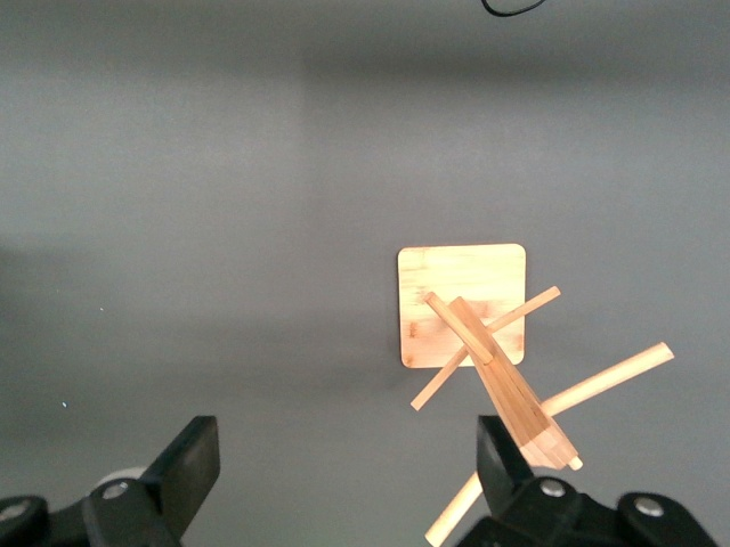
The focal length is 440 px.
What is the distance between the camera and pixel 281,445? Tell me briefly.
62.4cm from the camera.
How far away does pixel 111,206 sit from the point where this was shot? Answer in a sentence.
The depth is 57.8cm.
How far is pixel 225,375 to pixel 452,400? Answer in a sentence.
My estimate is 31.4cm.
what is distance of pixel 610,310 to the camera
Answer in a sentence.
The depth is 57.2cm.
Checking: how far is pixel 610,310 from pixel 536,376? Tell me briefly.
approx 12.9cm
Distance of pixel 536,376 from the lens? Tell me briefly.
59.1cm or so.
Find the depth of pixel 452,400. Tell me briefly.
60.2cm, roughly.
